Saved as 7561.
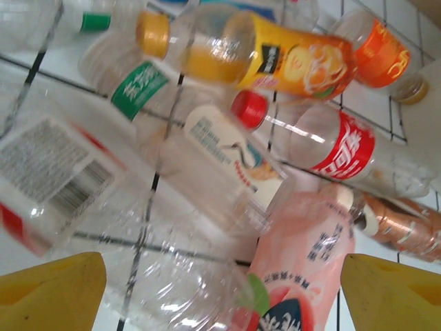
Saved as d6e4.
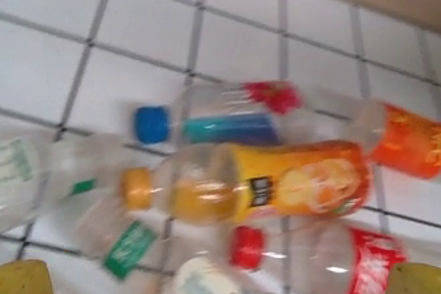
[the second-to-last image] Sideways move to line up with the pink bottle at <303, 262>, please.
About 0.055 metres right.
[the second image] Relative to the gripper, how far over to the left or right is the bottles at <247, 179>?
Something like 0.024 metres right.
